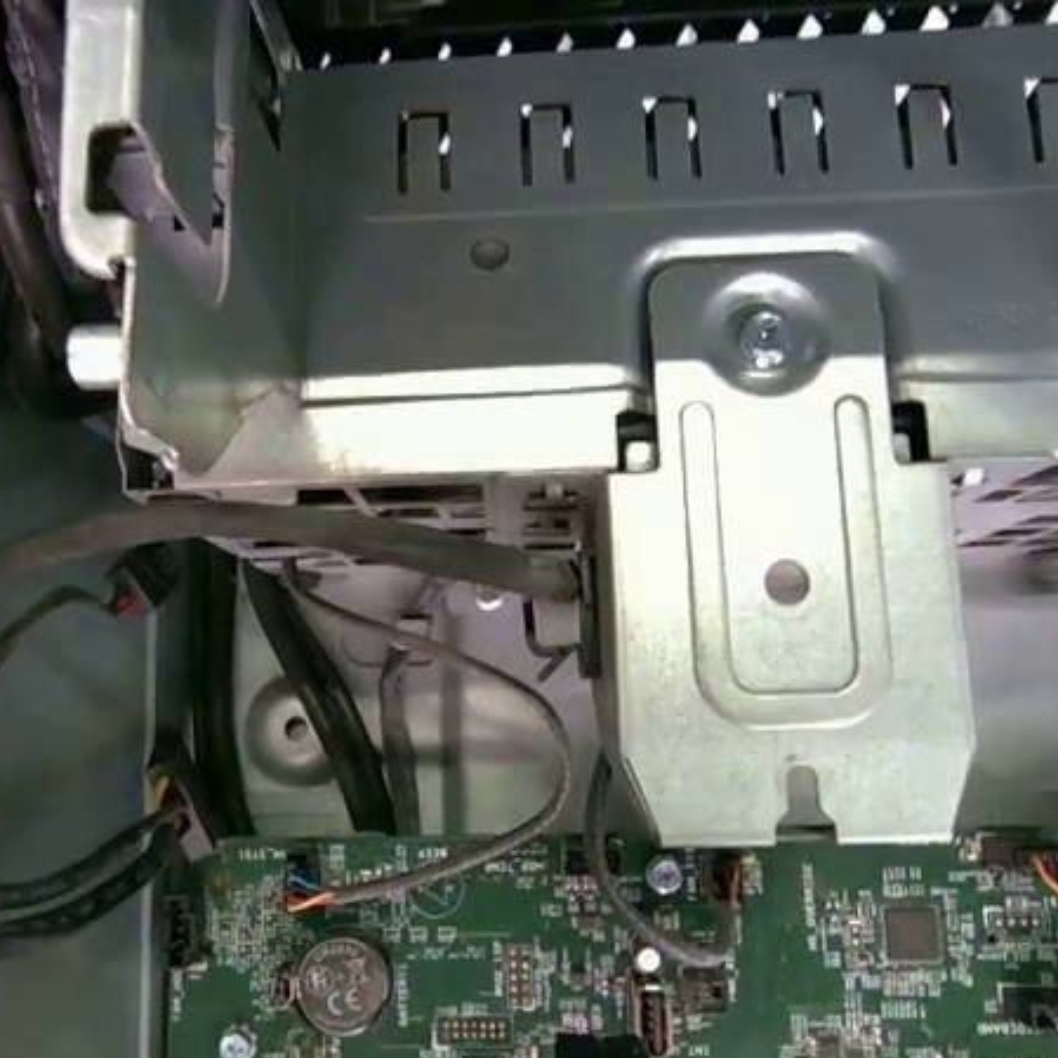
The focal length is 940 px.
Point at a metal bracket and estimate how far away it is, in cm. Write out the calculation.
Pixel: (783, 635)
Edge pixels: (779, 258), (789, 774)
Size in the image = √((789 − 779)² + (774 − 258)²) = 516 px
Actual size ≈ 6.1 cm
Depth = focal length × actual size ÷ size in the image = 940 × 6.1 ÷ 516 = 11.1 cm
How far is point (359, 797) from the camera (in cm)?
20.9
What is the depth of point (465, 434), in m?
0.110
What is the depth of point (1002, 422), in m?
0.111
